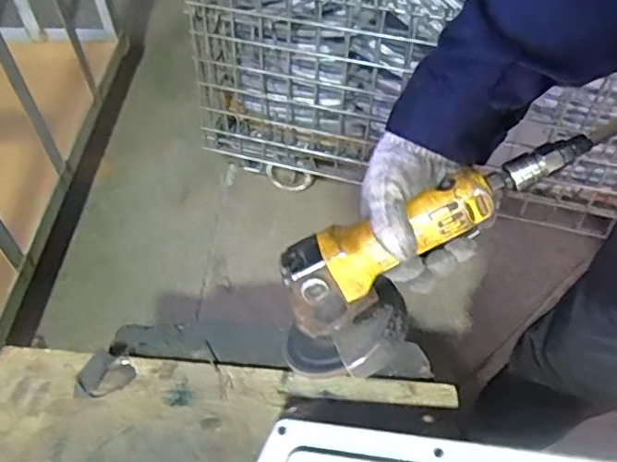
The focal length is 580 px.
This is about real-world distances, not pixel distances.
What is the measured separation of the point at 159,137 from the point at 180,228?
29.7 centimetres

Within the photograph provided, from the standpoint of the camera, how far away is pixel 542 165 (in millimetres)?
421

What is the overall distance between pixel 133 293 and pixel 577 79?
3.426ft

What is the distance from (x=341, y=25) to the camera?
1028 mm

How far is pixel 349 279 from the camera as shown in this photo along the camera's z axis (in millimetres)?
427

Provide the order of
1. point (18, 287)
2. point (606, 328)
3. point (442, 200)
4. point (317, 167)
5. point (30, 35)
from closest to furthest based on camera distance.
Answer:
point (442, 200) → point (606, 328) → point (18, 287) → point (317, 167) → point (30, 35)

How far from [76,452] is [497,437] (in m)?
0.579

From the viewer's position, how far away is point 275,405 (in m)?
0.606

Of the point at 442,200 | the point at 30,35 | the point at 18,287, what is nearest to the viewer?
the point at 442,200

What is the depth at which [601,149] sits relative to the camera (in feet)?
3.423

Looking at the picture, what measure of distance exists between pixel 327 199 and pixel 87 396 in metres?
0.878

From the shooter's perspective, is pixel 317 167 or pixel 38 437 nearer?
pixel 38 437

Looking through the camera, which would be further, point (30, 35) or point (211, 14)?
point (30, 35)

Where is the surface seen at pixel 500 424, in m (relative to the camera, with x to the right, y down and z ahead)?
(0.281, 0.283, 0.851)

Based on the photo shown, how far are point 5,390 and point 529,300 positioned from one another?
99.5 cm

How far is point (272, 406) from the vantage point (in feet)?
1.986

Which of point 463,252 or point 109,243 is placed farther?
point 109,243

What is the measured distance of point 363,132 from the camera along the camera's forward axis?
1.181 meters

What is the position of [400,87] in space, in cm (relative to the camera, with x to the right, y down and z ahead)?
(17.3, -27.0, 109.2)

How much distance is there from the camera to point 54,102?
1.614m

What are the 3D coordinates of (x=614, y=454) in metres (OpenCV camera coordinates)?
(0.534, 0.389, 1.014)

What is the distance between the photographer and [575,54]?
0.401 metres

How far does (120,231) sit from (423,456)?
1.048 metres
